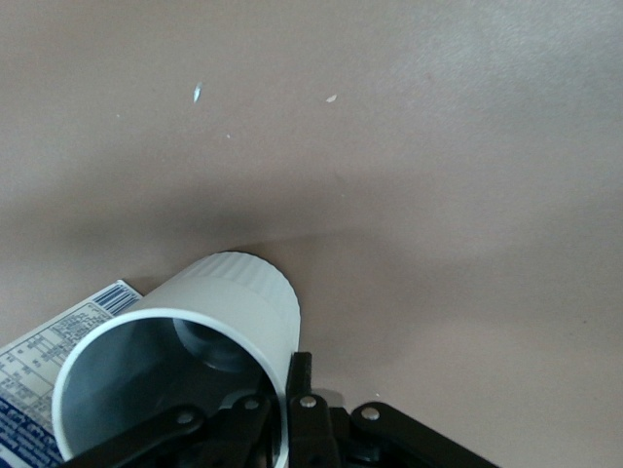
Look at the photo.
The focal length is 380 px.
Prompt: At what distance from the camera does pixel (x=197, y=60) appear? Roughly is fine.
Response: around 186mm

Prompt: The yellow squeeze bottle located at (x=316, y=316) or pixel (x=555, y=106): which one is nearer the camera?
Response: yellow squeeze bottle not visible

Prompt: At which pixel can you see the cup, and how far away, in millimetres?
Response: (x=209, y=316), 126mm

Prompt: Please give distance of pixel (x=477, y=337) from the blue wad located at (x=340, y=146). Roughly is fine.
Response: blue wad not found

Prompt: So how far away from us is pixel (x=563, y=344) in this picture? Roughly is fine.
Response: around 197mm

